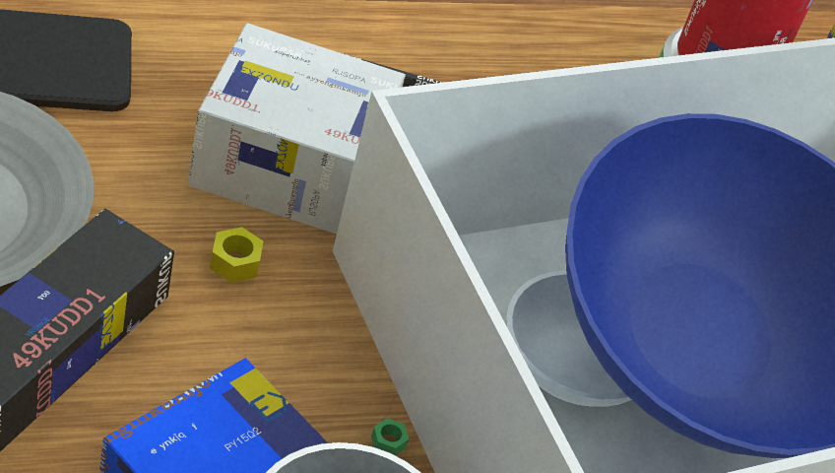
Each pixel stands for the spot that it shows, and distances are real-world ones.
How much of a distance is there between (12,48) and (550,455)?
44.0cm

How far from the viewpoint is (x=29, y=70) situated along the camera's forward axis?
93.6 centimetres

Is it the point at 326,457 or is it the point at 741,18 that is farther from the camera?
the point at 741,18

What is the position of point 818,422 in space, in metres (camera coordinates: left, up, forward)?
(-0.204, -0.095, 0.824)

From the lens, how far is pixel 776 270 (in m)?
0.886

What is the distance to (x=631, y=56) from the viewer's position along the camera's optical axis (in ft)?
3.527

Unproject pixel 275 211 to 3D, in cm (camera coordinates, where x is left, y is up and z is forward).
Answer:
(8.0, 1.4, 90.6)

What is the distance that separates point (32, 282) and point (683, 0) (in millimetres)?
1762

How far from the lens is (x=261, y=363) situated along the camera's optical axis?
833 millimetres

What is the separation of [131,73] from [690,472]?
40.2 cm

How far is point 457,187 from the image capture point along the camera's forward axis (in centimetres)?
88.9

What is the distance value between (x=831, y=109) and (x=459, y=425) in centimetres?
34.5

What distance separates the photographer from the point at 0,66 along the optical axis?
3.061 ft

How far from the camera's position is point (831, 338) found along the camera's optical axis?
34.00 inches

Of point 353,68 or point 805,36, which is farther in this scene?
point 805,36

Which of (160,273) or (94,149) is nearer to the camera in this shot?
(160,273)

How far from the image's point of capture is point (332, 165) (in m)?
0.872
